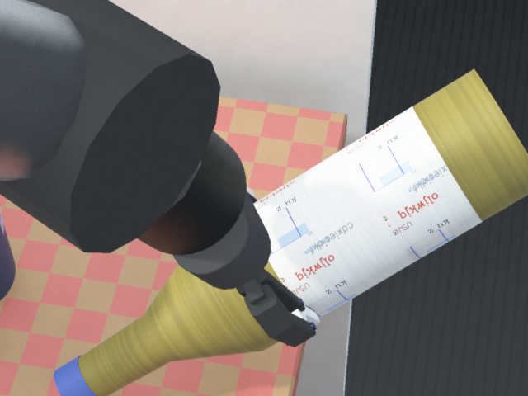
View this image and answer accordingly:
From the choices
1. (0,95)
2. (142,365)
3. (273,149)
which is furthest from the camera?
(273,149)

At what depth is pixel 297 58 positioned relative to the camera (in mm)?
968

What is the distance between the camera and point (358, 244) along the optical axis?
0.736 metres

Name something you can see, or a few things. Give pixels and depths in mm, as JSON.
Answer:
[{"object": "bottle", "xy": [334, 233], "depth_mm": 736}]

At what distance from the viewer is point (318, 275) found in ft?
2.434

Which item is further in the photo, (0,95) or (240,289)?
(240,289)

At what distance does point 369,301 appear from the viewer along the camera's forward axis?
189.0 centimetres

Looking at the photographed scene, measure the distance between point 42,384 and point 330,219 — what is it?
22.4cm

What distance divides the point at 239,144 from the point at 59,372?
0.229 meters

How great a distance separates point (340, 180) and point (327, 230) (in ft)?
0.095

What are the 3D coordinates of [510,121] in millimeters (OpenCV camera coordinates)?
(380, -118, 2078)

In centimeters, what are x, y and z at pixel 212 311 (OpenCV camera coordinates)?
(-2.9, 6.3, 75.1)

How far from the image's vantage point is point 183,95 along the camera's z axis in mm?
512

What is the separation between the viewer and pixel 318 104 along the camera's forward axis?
39.55 inches

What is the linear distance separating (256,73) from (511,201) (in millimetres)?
296

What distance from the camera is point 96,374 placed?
785mm

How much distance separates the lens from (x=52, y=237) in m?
0.898

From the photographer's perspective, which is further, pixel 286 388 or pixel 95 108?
pixel 286 388
